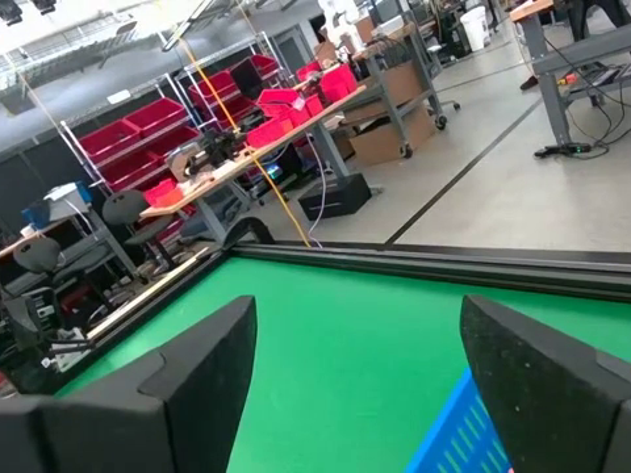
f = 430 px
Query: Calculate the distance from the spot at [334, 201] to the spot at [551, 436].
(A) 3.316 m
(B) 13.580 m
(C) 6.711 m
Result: (A) 3.316 m
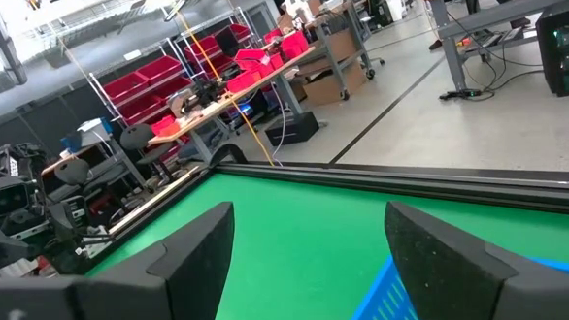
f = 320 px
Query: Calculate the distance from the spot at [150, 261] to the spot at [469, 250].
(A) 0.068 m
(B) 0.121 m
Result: (A) 0.068 m
